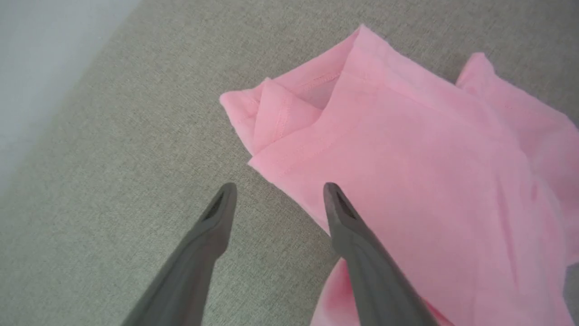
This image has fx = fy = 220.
Q1. is the camera less than 2.4 in away from the garment at (407, 159)
A1. no

